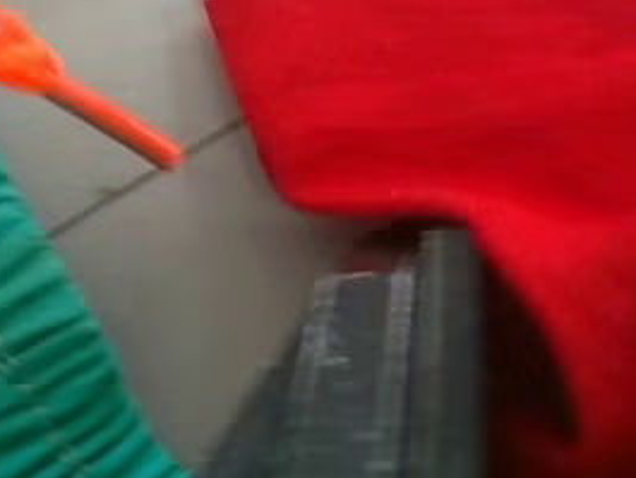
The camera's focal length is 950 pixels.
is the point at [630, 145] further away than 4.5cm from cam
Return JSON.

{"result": true}

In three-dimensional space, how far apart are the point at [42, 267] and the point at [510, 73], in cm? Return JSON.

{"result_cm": 5.8}

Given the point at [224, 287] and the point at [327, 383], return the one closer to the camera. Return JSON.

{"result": "point at [327, 383]"}

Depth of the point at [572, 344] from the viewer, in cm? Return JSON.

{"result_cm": 8.1}

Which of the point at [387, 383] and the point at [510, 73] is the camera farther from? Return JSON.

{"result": "point at [510, 73]"}

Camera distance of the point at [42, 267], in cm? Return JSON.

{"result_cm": 8.7}

